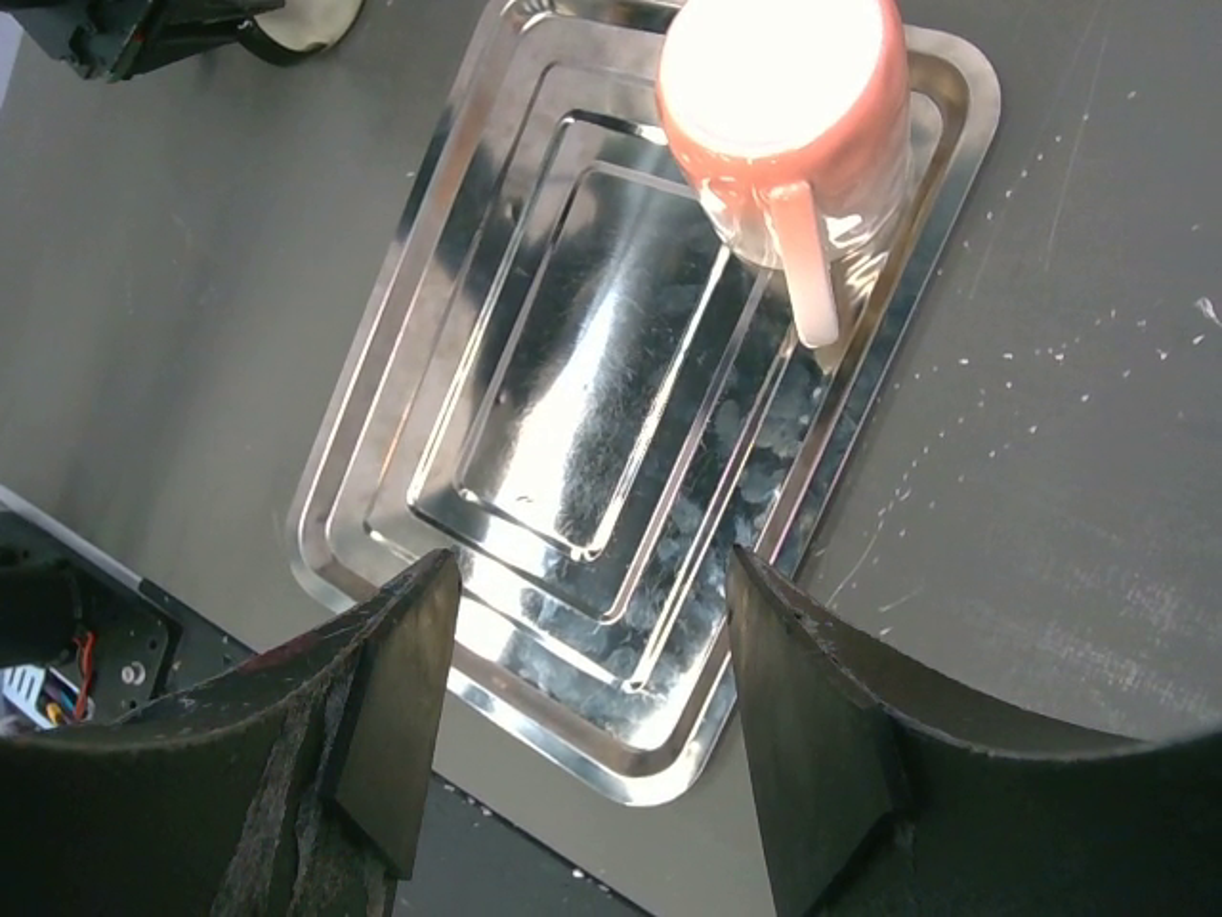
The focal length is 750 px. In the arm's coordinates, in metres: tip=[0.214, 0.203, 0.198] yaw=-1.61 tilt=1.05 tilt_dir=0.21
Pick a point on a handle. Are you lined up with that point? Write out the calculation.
Handle: at (795, 224)
Going straight down, the gripper lands at: (769, 565)
Offset right in the image ≈ 0.026 m
Offset up in the image ≈ 0.114 m
Image right, in the arm's axes = (cos(yaw), sin(yaw)) = (cos(-1.61), sin(-1.61)) = (-0.039, -0.999)
Image up, in the arm's axes = (-sin(yaw), cos(yaw)) = (0.999, -0.039)
Move = offset right · image right + offset up · image up = 0.026 · (-0.039, -0.999) + 0.114 · (0.999, -0.039) = (0.113, -0.030) m
New position = tip + move = (0.214, 0.203) + (0.113, -0.030) = (0.327, 0.173) m
Distance to move = √(0.113² + (-0.030)²) = 0.117 m
Lined up (within 0.02 m)? 0.117 ≥ 0.02, so no
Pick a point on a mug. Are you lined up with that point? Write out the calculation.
Mug: at (783, 94)
Going straight down, the gripper lands at: (769, 565)
Offset right in the image ≈ 0.026 m
Offset up in the image ≈ 0.149 m
Image right, in the arm's axes = (cos(yaw), sin(yaw)) = (cos(-1.61), sin(-1.61)) = (-0.039, -0.999)
Image up, in the arm's axes = (-sin(yaw), cos(yaw)) = (0.999, -0.039)
Move = offset right · image right + offset up · image up = 0.026 · (-0.039, -0.999) + 0.149 · (0.999, -0.039) = (0.148, -0.032) m
New position = tip + move = (0.214, 0.203) + (0.148, -0.032) = (0.362, 0.171) m
Distance to move = √(0.148² + (-0.032)²) = 0.151 m
Lined up (within 0.02 m)? 0.151 ≥ 0.02, so no
